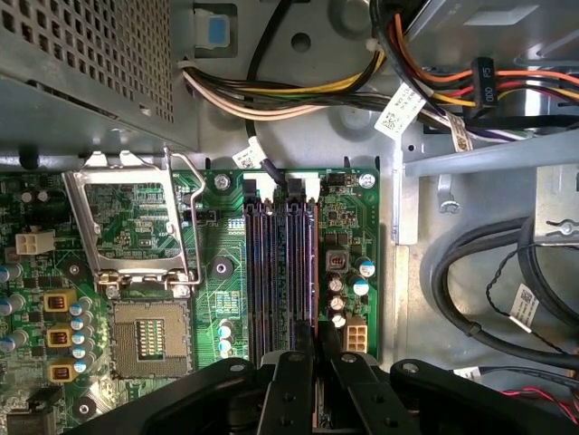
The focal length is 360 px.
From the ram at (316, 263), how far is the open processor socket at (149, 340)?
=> 9.8cm
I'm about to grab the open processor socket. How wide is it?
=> 4.0cm
